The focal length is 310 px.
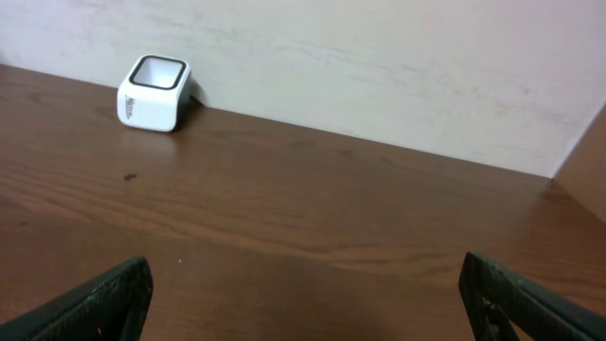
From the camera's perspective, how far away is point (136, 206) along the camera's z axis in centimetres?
33.7

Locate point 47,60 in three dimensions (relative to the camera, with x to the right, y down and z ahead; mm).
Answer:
(-479, -207, 577)

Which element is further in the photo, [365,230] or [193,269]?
[365,230]

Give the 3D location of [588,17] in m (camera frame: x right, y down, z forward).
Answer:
(0.474, -0.250, 0.503)

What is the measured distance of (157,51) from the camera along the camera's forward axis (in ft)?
1.837

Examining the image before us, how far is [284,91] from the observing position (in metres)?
0.586

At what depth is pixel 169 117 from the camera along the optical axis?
473mm

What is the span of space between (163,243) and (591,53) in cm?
73.2

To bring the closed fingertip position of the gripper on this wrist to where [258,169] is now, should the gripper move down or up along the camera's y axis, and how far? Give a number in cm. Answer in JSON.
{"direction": "up", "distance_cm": 3.5}

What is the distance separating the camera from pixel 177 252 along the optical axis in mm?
296

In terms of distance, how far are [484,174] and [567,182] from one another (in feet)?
0.614

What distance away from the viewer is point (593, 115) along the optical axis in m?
0.581

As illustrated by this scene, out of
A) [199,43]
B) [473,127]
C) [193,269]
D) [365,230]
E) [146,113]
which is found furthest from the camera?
[473,127]

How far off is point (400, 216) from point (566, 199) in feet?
1.320

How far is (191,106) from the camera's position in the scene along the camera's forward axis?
595 mm

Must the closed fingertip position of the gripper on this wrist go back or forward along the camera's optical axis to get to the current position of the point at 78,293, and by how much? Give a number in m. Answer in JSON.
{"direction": "back", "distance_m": 0.025}

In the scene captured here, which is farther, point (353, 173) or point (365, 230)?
point (353, 173)

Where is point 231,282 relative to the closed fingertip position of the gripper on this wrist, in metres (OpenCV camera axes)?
(-0.062, 0.069, 0.185)

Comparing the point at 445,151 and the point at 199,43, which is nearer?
the point at 199,43

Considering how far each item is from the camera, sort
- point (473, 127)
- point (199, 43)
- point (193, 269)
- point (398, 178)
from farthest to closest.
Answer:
point (473, 127)
point (199, 43)
point (398, 178)
point (193, 269)

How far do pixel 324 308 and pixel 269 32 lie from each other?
453mm

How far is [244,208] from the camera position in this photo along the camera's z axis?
371 mm

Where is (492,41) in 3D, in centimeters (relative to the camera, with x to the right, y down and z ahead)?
(33.2, -22.0, 52.4)

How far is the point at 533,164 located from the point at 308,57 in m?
0.517

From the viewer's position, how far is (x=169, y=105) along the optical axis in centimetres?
46.4

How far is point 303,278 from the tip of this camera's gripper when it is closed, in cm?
21.7

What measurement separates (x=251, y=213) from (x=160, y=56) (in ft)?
1.122
